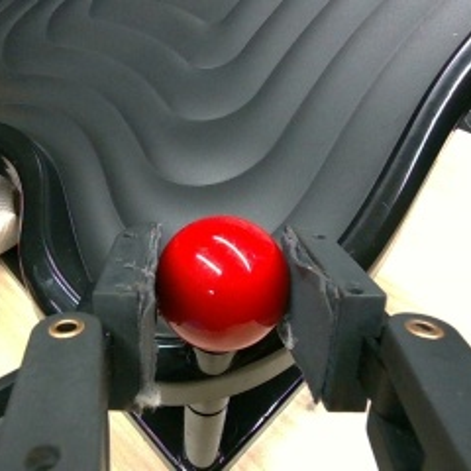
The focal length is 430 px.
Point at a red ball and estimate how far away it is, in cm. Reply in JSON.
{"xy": [220, 283], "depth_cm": 8.5}
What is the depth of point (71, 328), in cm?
6.9
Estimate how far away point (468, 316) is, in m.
0.258
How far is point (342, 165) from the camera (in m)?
0.135
